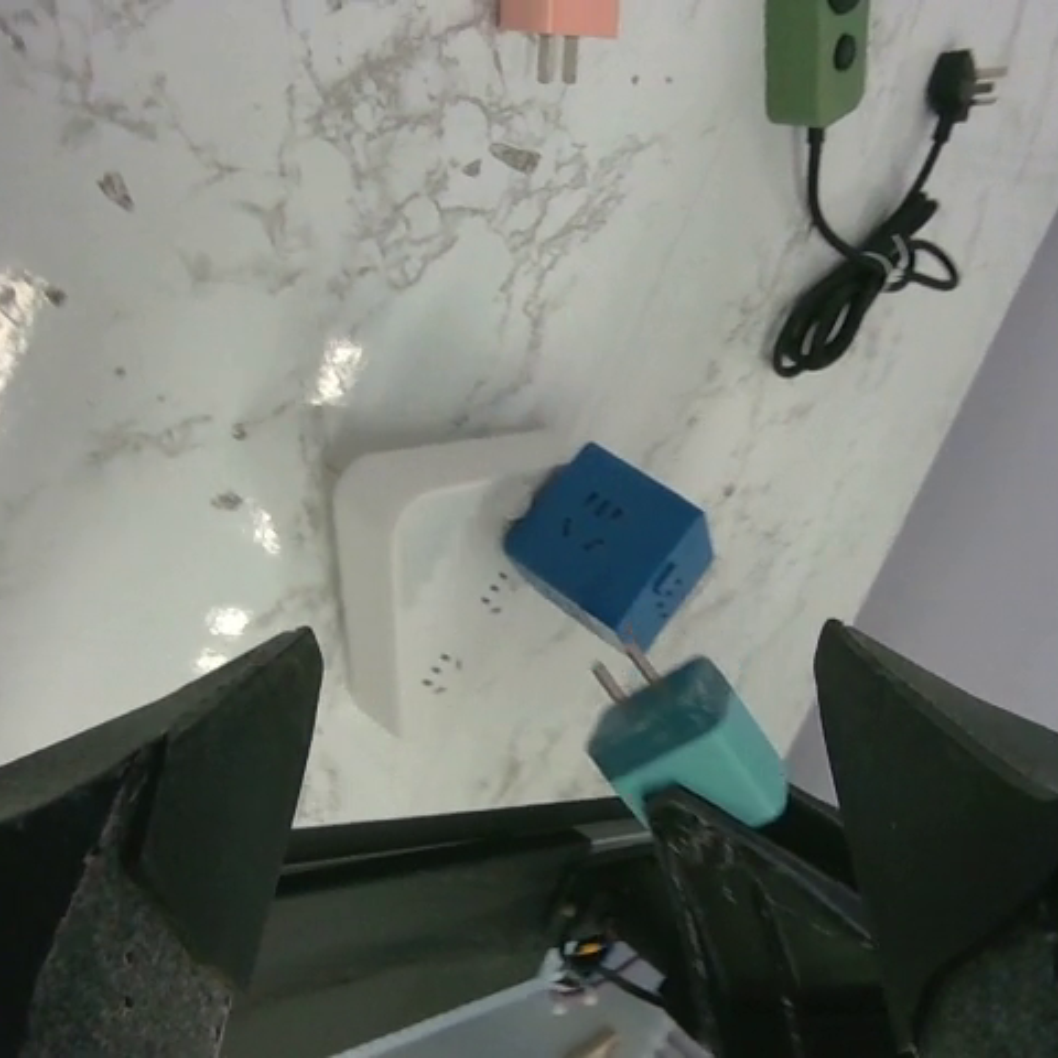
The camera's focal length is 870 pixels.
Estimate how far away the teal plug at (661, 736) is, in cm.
25.3
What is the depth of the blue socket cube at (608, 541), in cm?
35.7
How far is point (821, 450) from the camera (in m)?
0.639
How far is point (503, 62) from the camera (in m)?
0.309
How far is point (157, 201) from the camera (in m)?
0.244
